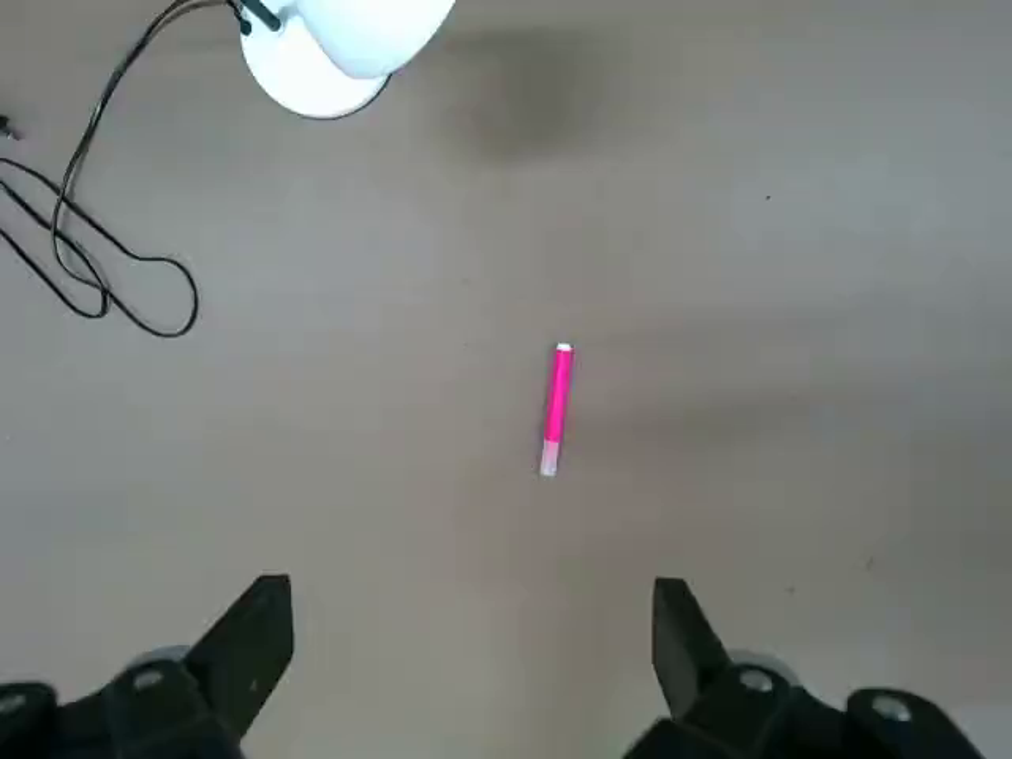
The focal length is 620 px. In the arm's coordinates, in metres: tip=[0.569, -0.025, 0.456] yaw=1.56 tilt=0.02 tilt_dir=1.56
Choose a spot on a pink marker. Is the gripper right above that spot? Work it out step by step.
Pink marker: at (563, 351)
Spot straight below the gripper: (497, 381)
Error right in the picture ≈ 0.064 m
Error up in the picture ≈ 0.030 m
Picture right, in the arm's axes = (cos(yaw), sin(yaw)) = (cos(1.56), sin(1.56)) = (0.011, 1.000)
Picture up, in the arm's axes = (-sin(yaw), cos(yaw)) = (-1.000, 0.011)
Move = error right × picture right + error up × picture up = 0.064 × (0.011, 1.000) + 0.030 × (-1.000, 0.011) = (-0.029, 0.064) m
Target = tip + move = (0.569, -0.025) + (-0.029, 0.064) = (0.540, 0.039) m
Length of the move = √((-0.029)² + 0.064²) = 0.070 m
Lined up (within 0.02 m)? 0.070 ≥ 0.02, so no
